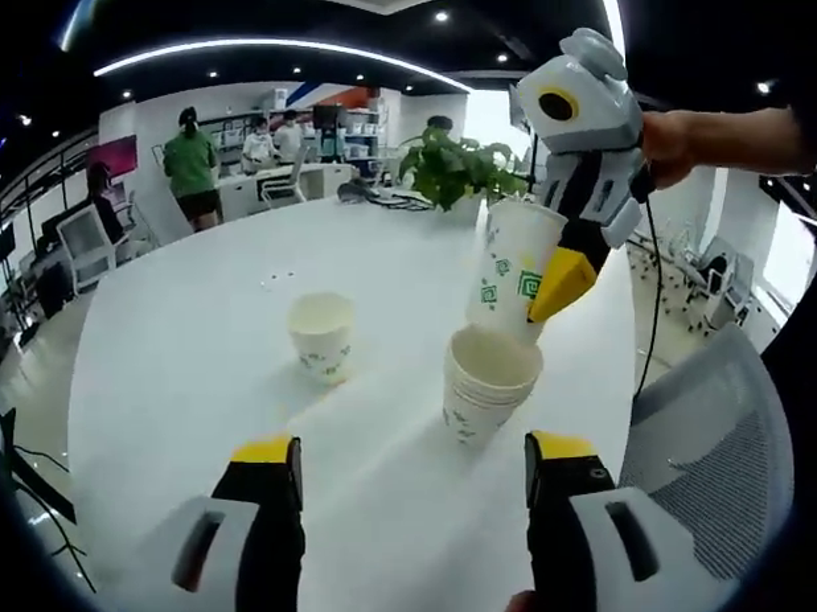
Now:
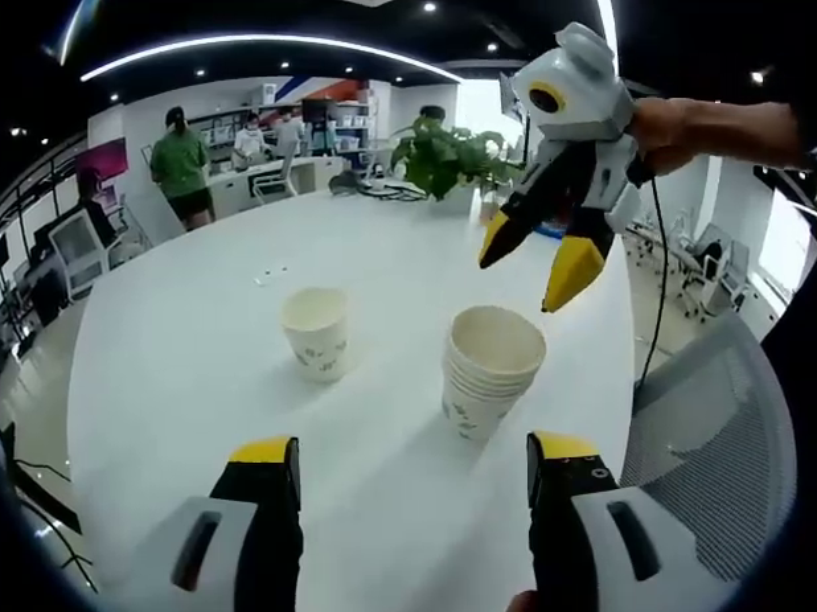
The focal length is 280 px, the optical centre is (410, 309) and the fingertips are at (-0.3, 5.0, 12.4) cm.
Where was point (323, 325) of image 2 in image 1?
[328, 329]
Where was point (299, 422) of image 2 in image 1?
[301, 423]
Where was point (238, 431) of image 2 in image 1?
[239, 430]
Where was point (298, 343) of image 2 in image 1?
[302, 346]
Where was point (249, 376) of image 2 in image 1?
[253, 377]
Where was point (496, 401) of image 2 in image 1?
[495, 409]
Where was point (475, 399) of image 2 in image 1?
[475, 407]
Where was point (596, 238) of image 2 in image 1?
[590, 252]
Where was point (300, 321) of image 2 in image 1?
[305, 326]
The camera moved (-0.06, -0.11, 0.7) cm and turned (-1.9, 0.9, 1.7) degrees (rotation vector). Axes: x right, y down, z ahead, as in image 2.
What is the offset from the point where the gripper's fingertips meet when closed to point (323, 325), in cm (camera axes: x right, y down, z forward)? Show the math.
Match in image 1: (328, 329)
Lens distortion: small
Without the rotation = (328, 329) rotated by (1.9, -0.9, -1.7) degrees = (324, 322)
Parallax in y = 322 - 325 = -3 px, too small to triangulate
Depth by eye ≈ 24.1 cm
Right of the camera ≈ -7.7 cm
Down from the camera ≈ 1.4 cm
Offset = (right, down, depth) - fingertips = (-7.7, 1.4, 24.1) - (-0.3, 5.0, 12.4) = (-7.4, -3.6, 11.7) cm
Would the fingertips close on that exact spot? no
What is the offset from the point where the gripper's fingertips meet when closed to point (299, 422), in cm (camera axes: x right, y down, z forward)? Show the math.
Match in image 1: (301, 423)
Lens distortion: too large to triangulate
Depth by eye ≈ 24.3 cm
Right of the camera ≈ -10.9 cm
Down from the camera ≈ 11.1 cm
Offset = (right, down, depth) - fingertips = (-10.9, 11.1, 24.3) - (-0.3, 5.0, 12.4) = (-10.6, 6.1, 11.9) cm
Would the fingertips close on that exact spot? no
